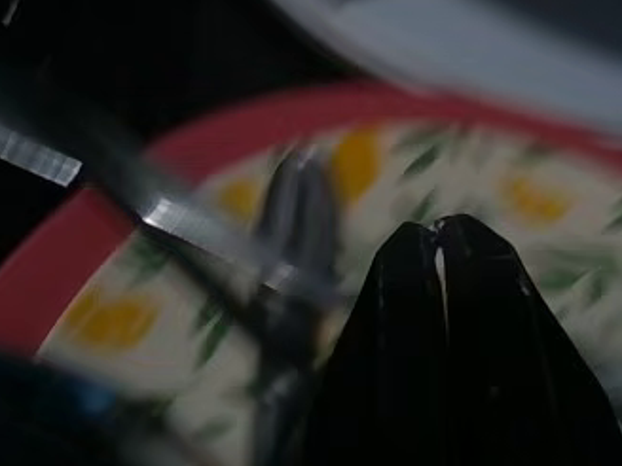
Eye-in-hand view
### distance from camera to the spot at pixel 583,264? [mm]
around 184 millimeters

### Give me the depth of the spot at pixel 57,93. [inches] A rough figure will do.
around 8 inches

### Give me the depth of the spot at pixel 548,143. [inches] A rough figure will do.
around 8 inches

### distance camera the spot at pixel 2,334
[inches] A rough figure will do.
around 6 inches

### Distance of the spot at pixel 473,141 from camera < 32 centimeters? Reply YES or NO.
YES

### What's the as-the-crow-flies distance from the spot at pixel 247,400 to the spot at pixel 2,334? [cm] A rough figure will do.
around 5 centimeters

